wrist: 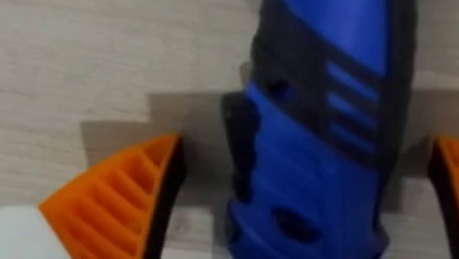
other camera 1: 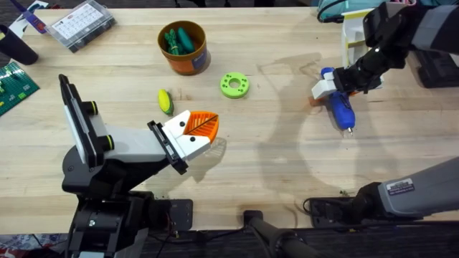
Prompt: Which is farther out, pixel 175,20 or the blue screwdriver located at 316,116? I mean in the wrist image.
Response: pixel 175,20

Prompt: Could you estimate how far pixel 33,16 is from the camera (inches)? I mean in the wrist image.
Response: approximately 7.4 in

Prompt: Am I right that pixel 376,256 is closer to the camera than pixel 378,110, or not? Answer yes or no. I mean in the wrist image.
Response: no

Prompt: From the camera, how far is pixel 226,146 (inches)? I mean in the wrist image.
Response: approximately 8.2 in

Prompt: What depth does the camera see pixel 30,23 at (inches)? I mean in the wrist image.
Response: approximately 7.5 in

